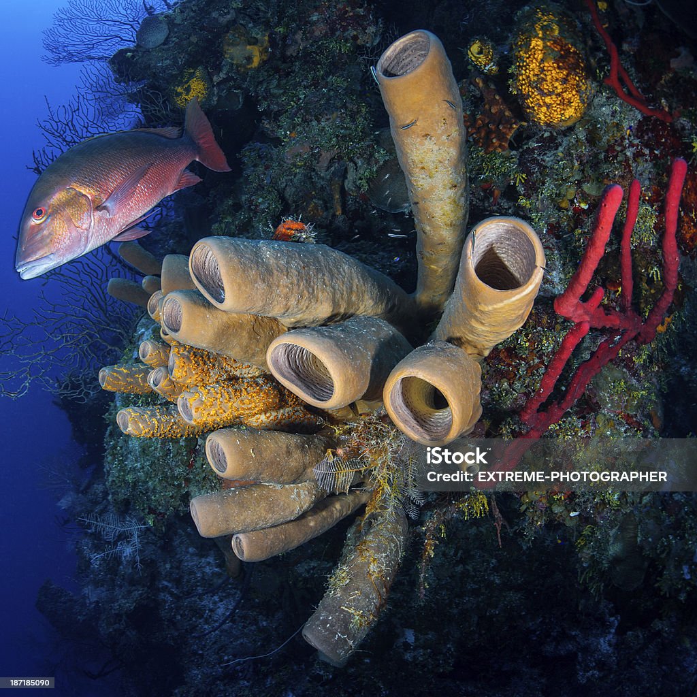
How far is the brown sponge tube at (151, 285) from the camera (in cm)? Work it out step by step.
Endpoints: (141, 284), (160, 284)
Actual size ≈ 15.7 cm
Apparent size = 160 - 141 = 19 px
Focal length ≈ 430 px
Depth = focal length · actual size / apparent size = 430 · 15.7 / 19 = 355.3 cm
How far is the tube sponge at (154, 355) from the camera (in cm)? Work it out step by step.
Endpoints: (138, 352), (169, 352)
Actual size ≈ 18.6 cm
Apparent size = 169 - 138 = 31 px
Depth = focal length · actual size / apparent size = 430 · 18.6 / 31 = 258.0 cm
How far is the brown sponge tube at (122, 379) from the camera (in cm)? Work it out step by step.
Endpoints: (98, 379), (147, 379)
Actual size ≈ 33.5 cm
Apparent size = 147 - 98 = 49 px
Depth = focal length · actual size / apparent size = 430 · 33.5 / 49 = 294.0 cm
